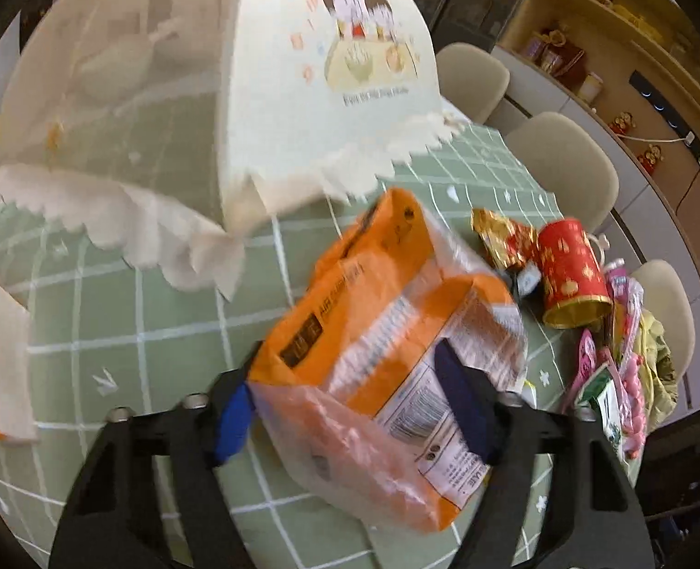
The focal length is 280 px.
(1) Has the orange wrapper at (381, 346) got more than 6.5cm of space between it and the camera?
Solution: yes
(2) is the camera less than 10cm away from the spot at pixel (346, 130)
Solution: no
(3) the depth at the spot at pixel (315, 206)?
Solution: around 19.5cm
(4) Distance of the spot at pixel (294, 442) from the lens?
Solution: around 8.5cm
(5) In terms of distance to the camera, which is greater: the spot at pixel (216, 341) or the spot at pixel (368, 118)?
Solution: the spot at pixel (368, 118)
